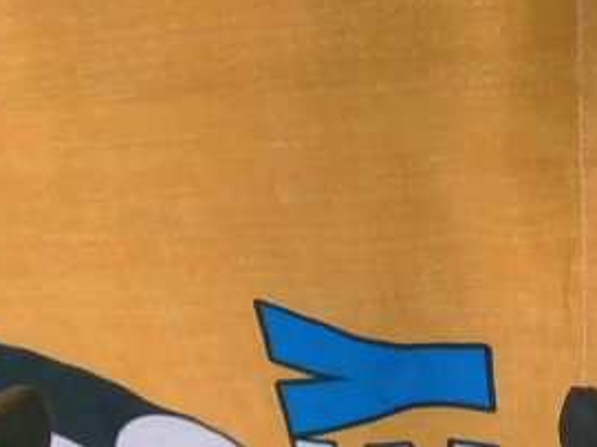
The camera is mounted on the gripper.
Q: camera to the spot at (117, 126) distance pls
1) 14.2 cm
2) 25.7 cm
A: 2)
Q: Is the distance from the camera to the spot at (60, 5) smaller than the distance from the camera to the spot at (71, 366)?
1) No
2) Yes
A: 2)
Q: How do the spot at (42, 137) and the spot at (523, 102) compare, which is closer to the camera?
1) the spot at (42, 137)
2) the spot at (523, 102)
A: 2)
Q: How far does the camera sit from the spot at (415, 430)?
1) 56.1 cm
2) 28.3 cm
A: 2)
Q: What depth would a depth sensor at the camera report for the spot at (188, 258)?
1) 16.6 cm
2) 75.1 cm
3) 27.5 cm
4) 45.4 cm
A: 3)
Q: What is the distance between the spot at (523, 102) and the spot at (42, 137), measured point to point?
1) 51.4 cm
2) 97.4 cm
3) 14.3 cm
4) 27.1 cm
A: 3)
